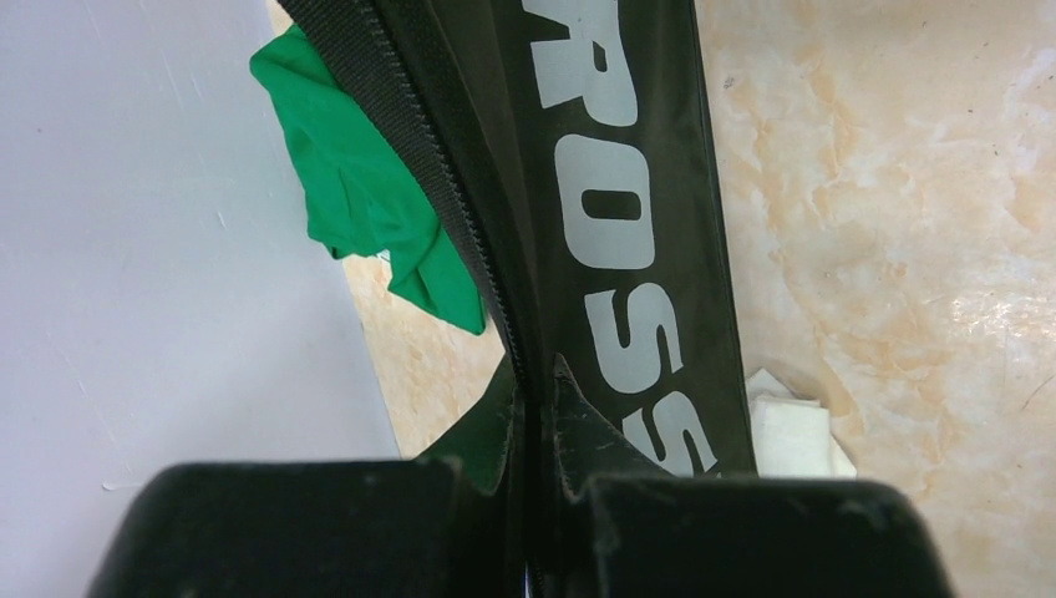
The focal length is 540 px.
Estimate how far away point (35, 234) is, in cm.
39.7
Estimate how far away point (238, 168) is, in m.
0.50
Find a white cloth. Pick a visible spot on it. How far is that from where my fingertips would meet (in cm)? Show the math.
Where the fingertips would meet: pixel (536, 369), depth ≈ 14.9 cm
White cloth: pixel (791, 436), depth ≈ 27.8 cm
Ahead = object depth − fingertip depth = 27.8 − 14.9 = 12.9 cm
Right of the fingertips ≈ 13.2 cm
Down from the fingertips ≈ 5.2 cm
Total distance = √(ahead² + right² + down²) = √(12.9² + 13.2² + 5.2²) = 19.2 cm
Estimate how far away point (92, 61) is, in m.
0.40
